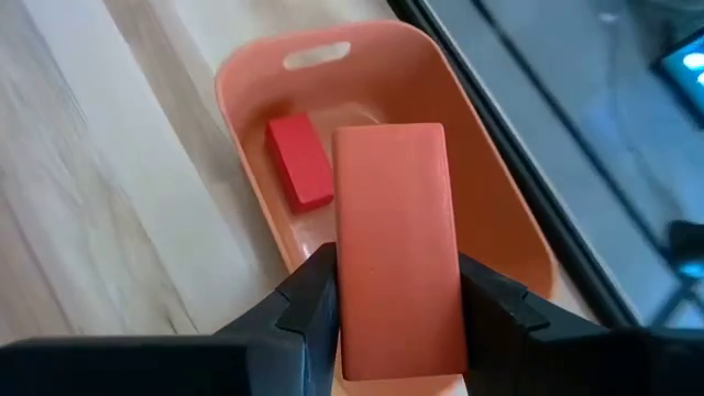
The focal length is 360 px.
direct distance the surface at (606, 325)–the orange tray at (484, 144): 8 inches
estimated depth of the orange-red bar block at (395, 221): 3 inches
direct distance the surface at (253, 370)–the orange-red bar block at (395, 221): 2 inches
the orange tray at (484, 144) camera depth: 9 inches
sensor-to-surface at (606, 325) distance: 12 inches
